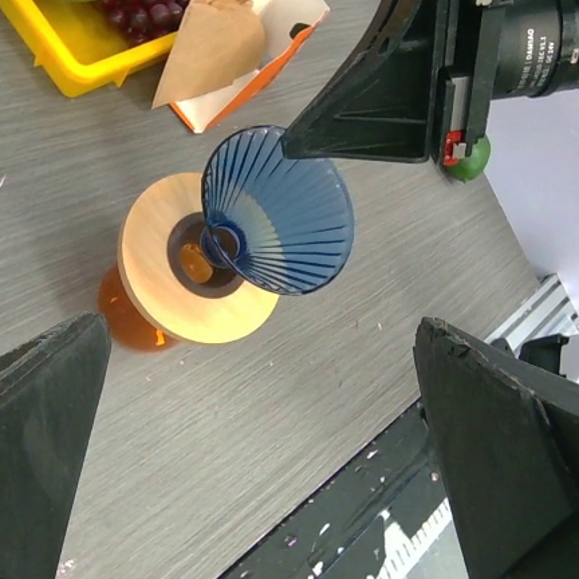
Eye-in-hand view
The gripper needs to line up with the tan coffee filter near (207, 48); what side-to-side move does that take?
left: 5.5 centimeters

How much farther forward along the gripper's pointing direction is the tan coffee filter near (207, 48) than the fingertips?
about 39.1 centimeters

